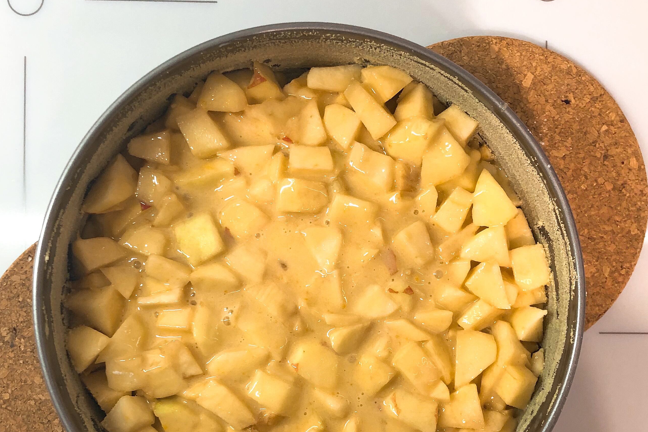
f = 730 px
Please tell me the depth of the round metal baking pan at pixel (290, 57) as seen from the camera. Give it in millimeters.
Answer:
372 mm
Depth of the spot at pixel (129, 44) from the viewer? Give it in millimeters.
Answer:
416 mm
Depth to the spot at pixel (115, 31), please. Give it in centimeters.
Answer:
41.6 cm
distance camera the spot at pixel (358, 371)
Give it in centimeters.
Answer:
36.4 cm
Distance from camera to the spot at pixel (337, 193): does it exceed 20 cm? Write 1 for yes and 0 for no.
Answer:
1
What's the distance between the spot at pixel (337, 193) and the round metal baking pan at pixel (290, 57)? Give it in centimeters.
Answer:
7.4 cm
